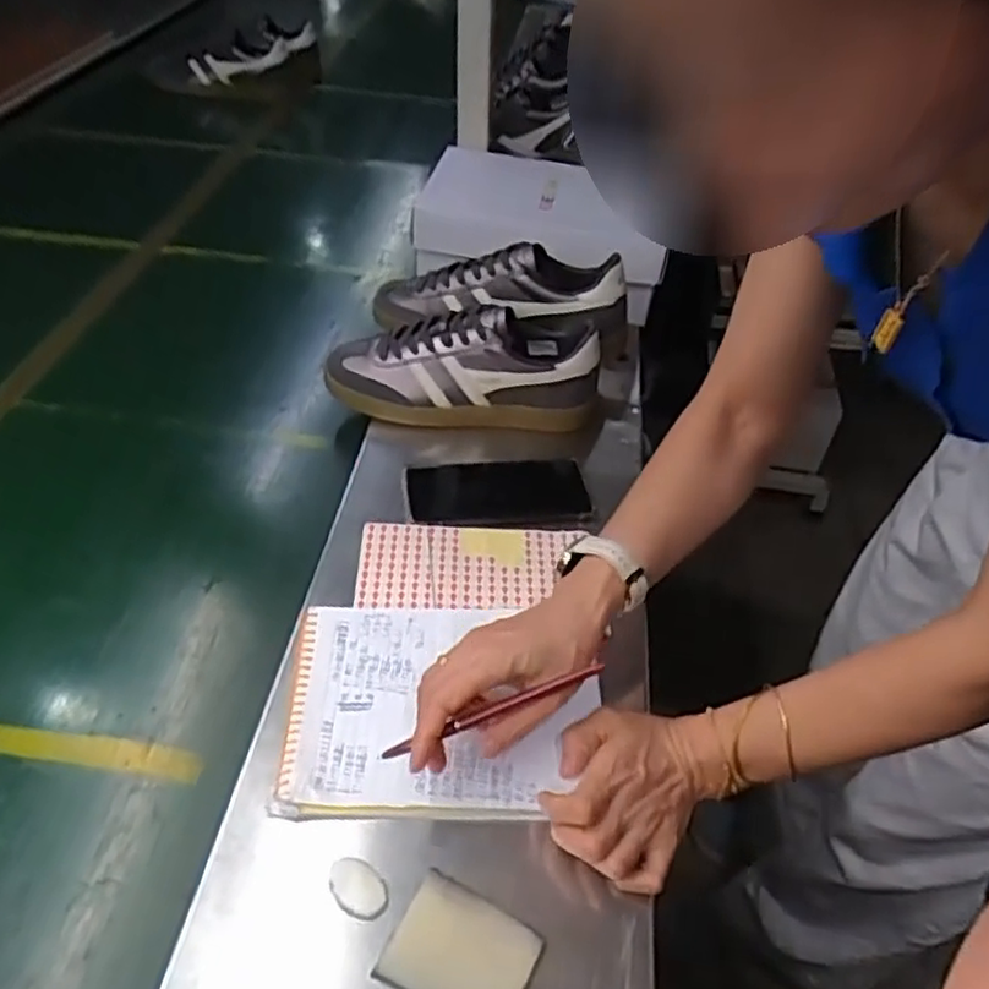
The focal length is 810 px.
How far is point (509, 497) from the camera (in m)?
0.716
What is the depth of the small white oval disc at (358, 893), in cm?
47.1
